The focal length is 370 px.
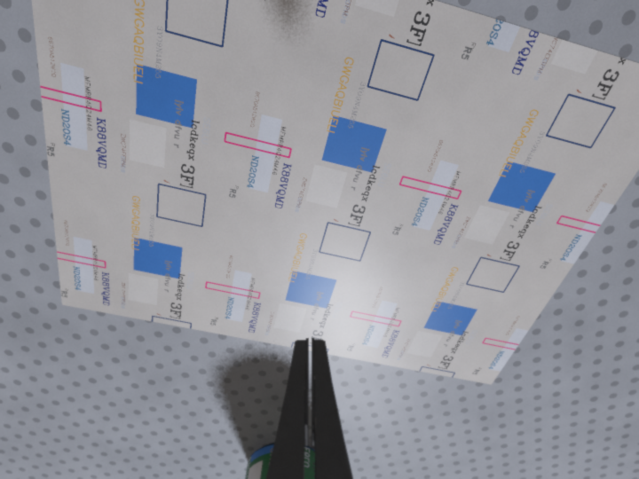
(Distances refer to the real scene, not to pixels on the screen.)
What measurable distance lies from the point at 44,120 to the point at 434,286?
22.7 centimetres

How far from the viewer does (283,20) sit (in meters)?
0.162

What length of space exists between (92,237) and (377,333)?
7.22 inches

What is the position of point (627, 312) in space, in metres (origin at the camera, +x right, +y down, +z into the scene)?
(0.197, 0.047, 0.240)

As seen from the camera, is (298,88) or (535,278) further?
(535,278)

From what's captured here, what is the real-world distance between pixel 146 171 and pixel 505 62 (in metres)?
0.182

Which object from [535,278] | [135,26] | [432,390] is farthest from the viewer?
[432,390]

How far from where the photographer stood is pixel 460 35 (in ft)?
0.540

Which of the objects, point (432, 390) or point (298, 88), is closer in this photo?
point (298, 88)

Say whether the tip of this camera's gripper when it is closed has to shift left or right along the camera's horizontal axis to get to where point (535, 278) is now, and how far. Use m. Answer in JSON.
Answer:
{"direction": "right", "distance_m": 0.134}

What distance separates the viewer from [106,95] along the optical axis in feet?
0.581

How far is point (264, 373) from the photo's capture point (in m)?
0.267

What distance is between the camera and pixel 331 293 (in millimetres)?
232

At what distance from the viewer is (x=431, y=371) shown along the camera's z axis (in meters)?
0.265

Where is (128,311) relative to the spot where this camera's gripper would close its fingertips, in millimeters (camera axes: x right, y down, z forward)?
(-120, 12, 122)

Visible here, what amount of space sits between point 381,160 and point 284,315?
11.6cm

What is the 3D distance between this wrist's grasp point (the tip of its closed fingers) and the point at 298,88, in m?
0.120

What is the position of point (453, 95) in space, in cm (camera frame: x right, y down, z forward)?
(6.3, -6.8, 17.7)

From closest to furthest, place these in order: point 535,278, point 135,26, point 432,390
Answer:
point 135,26 < point 535,278 < point 432,390

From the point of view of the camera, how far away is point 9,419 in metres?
0.292

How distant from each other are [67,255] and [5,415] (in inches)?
6.83

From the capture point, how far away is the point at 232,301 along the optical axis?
0.773 feet

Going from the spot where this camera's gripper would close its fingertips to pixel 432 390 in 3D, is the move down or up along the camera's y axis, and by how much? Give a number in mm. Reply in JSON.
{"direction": "down", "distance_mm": 77}

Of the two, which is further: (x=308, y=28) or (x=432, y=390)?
(x=432, y=390)

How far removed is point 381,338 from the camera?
25.0cm

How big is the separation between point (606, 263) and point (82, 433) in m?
0.395

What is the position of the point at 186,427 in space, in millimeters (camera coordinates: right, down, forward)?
(-105, 150, 297)
